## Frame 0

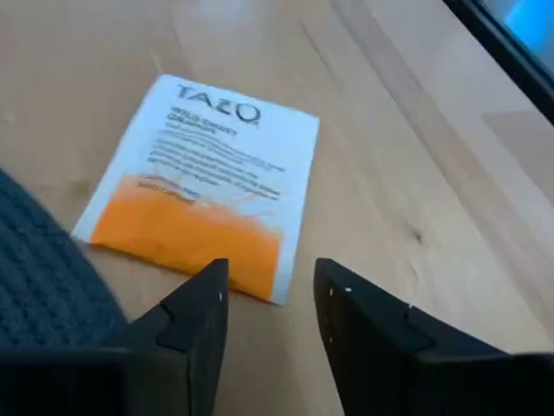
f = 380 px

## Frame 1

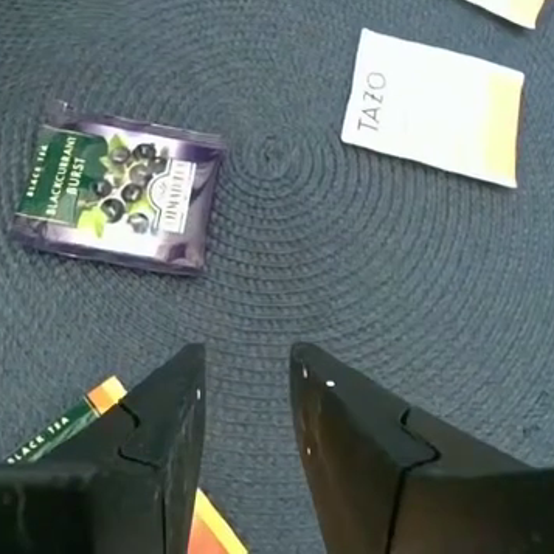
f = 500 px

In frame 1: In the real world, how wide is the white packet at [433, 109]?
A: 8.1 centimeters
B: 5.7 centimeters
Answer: A
